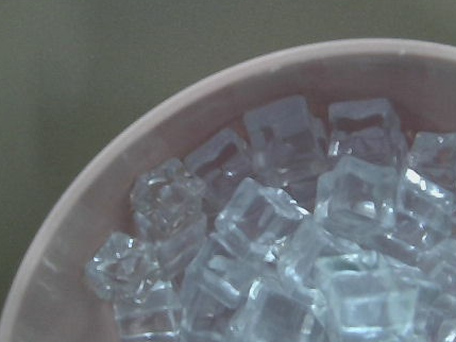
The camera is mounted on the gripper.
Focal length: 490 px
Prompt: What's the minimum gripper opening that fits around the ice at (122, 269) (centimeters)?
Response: 2.3 centimeters

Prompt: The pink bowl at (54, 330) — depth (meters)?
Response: 0.150 meters

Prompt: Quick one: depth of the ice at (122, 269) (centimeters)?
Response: 17.3 centimeters

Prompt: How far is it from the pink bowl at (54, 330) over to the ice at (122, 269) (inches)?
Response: 1.2 inches

